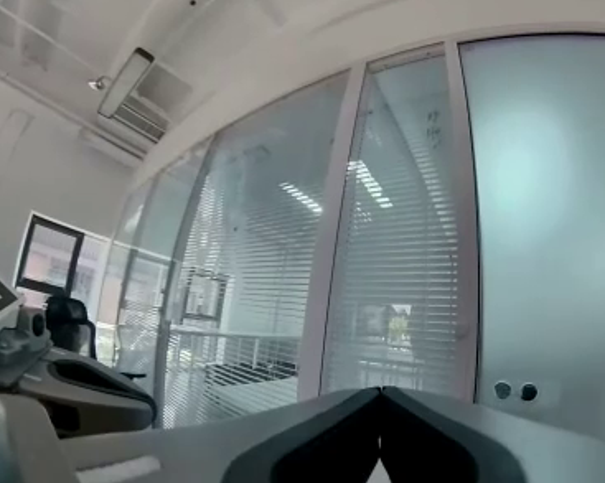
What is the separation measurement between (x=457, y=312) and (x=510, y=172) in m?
0.42

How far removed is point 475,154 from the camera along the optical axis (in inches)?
23.33

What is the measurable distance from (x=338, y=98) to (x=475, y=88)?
578 millimetres

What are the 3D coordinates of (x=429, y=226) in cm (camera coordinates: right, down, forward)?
(32.9, -4.6, 60.0)

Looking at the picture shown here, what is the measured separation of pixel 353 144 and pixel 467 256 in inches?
22.71

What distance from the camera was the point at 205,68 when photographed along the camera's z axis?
258.2 centimetres

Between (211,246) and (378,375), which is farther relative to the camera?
(211,246)

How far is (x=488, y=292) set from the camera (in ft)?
1.53

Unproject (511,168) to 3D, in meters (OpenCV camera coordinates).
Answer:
(0.547, -0.220, 0.511)

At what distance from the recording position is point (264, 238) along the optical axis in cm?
101.2

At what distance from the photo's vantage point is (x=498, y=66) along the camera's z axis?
0.63 metres

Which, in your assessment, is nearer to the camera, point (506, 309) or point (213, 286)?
point (506, 309)

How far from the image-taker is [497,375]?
1.287 ft

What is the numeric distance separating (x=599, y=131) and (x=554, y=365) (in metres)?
0.68

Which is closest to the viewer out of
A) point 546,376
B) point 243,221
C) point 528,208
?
point 546,376

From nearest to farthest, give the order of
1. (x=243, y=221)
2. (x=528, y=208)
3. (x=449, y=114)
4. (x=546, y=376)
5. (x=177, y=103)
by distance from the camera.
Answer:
1. (x=546, y=376)
2. (x=528, y=208)
3. (x=449, y=114)
4. (x=243, y=221)
5. (x=177, y=103)

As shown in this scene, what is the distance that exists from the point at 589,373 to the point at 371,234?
0.67m

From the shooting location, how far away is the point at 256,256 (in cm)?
101.1

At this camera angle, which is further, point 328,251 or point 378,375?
point 328,251

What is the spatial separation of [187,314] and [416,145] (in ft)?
4.15

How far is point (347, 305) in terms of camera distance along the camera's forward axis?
0.69m

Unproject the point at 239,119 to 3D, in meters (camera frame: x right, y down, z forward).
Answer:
(-0.423, -0.766, 1.595)

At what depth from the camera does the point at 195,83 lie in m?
2.78
